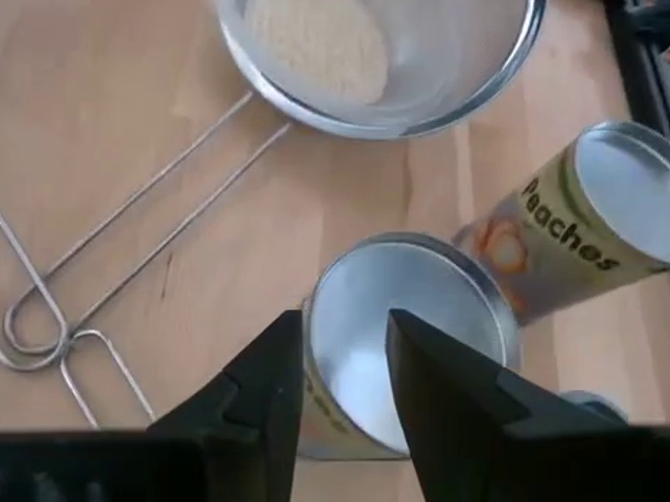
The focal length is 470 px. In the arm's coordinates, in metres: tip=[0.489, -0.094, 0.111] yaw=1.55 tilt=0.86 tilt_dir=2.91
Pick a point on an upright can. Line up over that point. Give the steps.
Upright can: at (350, 333)
Where the gripper would land: (333, 353)
Offset right in the image: about 0.005 m
Offset up in the image: about 0.006 m
Image right, in the arm's axes = (cos(yaw), sin(yaw)) = (cos(1.55), sin(1.55)) = (0.021, 1.000)
Image up, in the arm's axes = (-sin(yaw), cos(yaw)) = (-1.000, 0.021)
Move = offset right * image right + offset up * image up = 0.005 * (0.021, 1.000) + 0.006 * (-1.000, 0.021) = (-0.006, 0.005) m
Target = tip + move = (0.489, -0.094) + (-0.006, 0.005) = (0.483, -0.089) m
Length of the move = sqrt((-0.006)^2 + 0.005^2) = 0.008 m
Lined up to begin with (within 0.02 m)? 0.008 < 0.02, so yes
